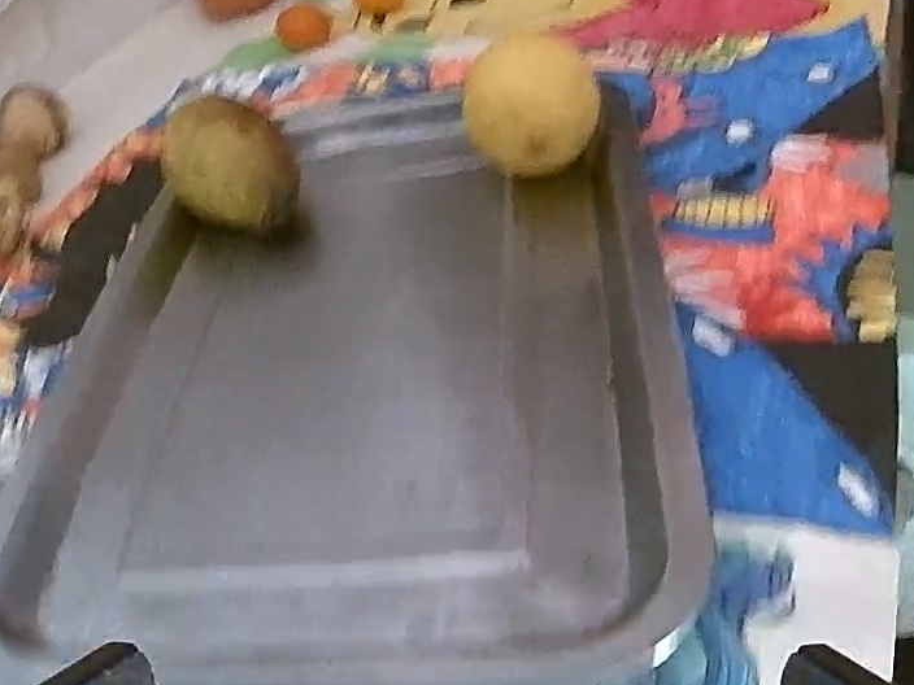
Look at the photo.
Relative to the round yellow fruit at pixel column 532, row 103, the grey metal tray at pixel column 352, row 433 is on the left in the image.
In this photo, the way the round yellow fruit at pixel column 532, row 103 must go, left or right, to reach the greenish-brown mango is left.
Looking at the image, the grey metal tray at pixel column 352, row 433 is positioned relative to the round yellow fruit at pixel column 532, row 103 in this vertical direction: down.
